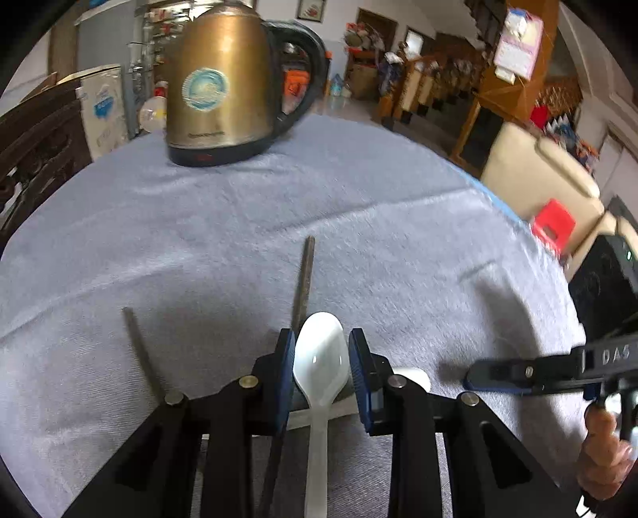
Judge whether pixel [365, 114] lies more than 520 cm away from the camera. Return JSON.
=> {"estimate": false}
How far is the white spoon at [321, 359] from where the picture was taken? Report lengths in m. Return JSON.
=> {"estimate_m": 0.124}
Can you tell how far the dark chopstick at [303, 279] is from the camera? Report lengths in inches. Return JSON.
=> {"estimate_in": 6.8}
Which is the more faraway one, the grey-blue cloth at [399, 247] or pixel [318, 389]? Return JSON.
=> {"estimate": "grey-blue cloth at [399, 247]"}
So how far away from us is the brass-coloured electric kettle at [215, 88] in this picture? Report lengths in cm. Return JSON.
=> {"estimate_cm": 19.2}
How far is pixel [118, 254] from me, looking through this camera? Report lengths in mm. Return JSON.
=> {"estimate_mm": 160}
